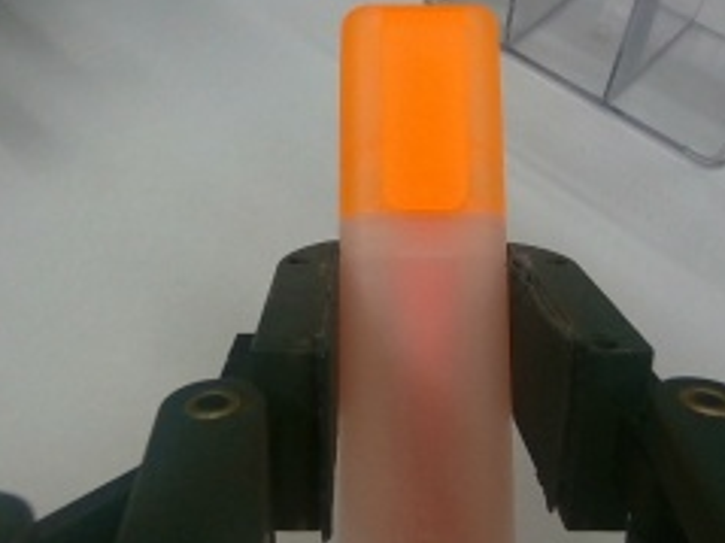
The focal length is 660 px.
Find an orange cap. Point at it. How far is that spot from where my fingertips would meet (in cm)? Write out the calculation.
Where the fingertips would meet: at (417, 298), depth ≈ 11.2 cm
Orange cap: at (423, 162), depth ≈ 9.3 cm
Forward = object depth − fingertip depth = 9.3 − 11.2 = -1.9 cm
Right of the fingertips ≈ -0.1 cm
Down from the fingertips ≈ -2.0 cm
Straight-line distance = √(forward² + right² + down²) = √((-1.9)² + (-0.1)² + (-2.0)²) = 2.8 cm
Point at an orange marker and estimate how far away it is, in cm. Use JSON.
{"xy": [423, 465], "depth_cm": 8.5}
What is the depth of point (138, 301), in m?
0.191
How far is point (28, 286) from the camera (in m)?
0.196
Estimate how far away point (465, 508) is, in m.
0.085
